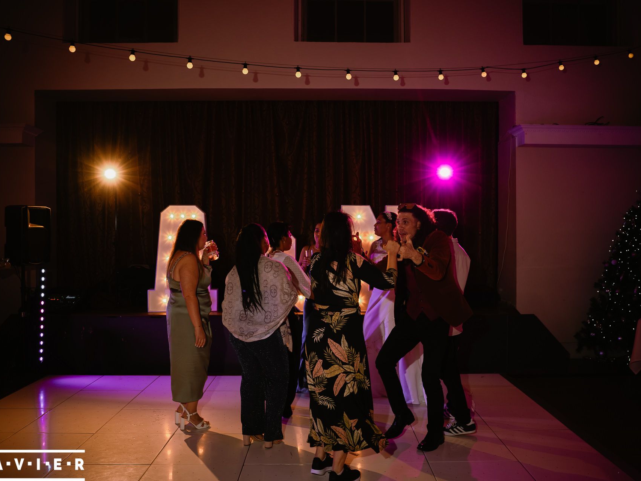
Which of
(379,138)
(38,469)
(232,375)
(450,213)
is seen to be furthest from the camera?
(379,138)

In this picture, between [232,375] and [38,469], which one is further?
[232,375]

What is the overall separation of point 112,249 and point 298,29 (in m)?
3.68

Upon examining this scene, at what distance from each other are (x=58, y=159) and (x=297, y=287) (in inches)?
194

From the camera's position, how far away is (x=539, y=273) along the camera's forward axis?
6.09 meters

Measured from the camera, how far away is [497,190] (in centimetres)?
664

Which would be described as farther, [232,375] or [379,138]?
[379,138]

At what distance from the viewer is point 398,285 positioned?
3429 millimetres

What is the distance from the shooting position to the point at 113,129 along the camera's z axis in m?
6.69

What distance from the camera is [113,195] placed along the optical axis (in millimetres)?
6678

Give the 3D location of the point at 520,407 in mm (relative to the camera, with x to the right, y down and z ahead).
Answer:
(1664, 1387, 4187)

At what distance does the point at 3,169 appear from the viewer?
6.16m

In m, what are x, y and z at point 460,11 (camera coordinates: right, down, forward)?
(1.68, -2.74, 6.04)

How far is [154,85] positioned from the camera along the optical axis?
605cm

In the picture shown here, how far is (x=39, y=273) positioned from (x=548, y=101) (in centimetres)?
647

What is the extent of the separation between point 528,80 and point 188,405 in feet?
17.1

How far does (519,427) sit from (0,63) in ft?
22.3

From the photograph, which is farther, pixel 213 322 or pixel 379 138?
pixel 379 138

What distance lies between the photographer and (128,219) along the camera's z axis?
671 cm

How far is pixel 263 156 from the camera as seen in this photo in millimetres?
6690

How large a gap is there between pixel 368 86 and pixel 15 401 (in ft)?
15.8

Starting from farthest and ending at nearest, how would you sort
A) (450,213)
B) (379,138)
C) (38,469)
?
(379,138), (450,213), (38,469)

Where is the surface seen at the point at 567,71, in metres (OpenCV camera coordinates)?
(2.99, -2.04, 6.08)
